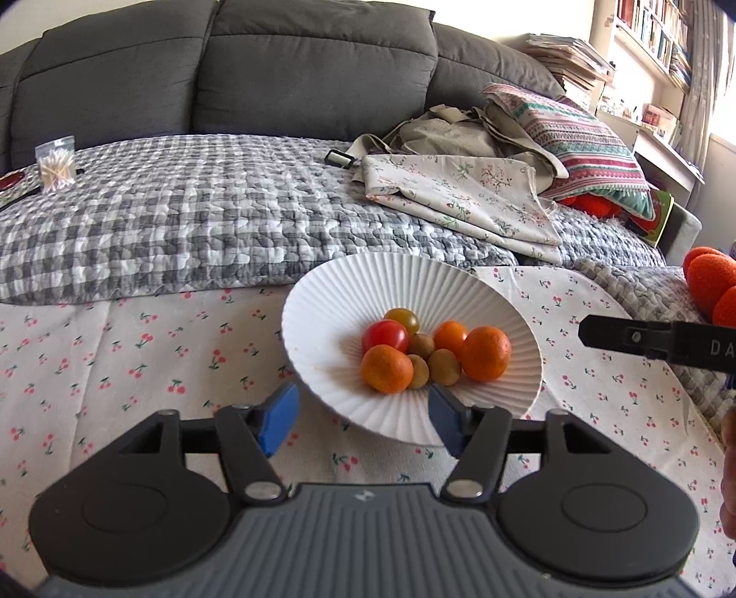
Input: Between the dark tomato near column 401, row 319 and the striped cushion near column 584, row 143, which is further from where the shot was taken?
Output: The striped cushion
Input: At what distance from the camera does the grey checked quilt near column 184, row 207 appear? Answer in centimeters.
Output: 32.7 centimeters
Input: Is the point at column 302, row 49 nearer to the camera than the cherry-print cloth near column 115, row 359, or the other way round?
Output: The cherry-print cloth near column 115, row 359
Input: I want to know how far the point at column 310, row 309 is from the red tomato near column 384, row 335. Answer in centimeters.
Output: 6.4 centimeters
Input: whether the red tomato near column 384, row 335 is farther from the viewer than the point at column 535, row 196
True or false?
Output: False
